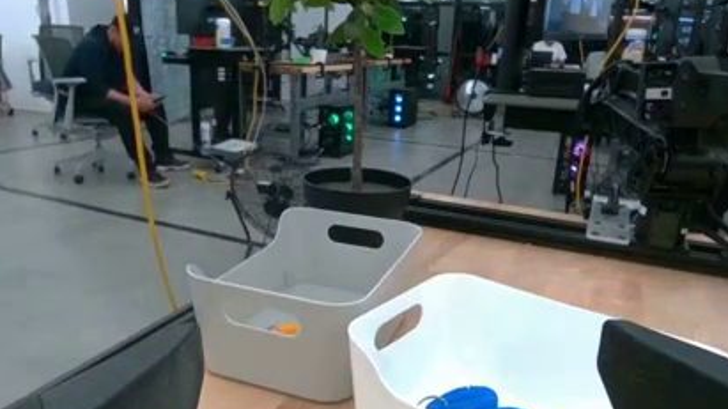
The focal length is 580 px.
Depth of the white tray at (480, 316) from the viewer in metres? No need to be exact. 0.37m
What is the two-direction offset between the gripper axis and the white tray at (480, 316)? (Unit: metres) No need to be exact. right 0.08m and down 0.12m
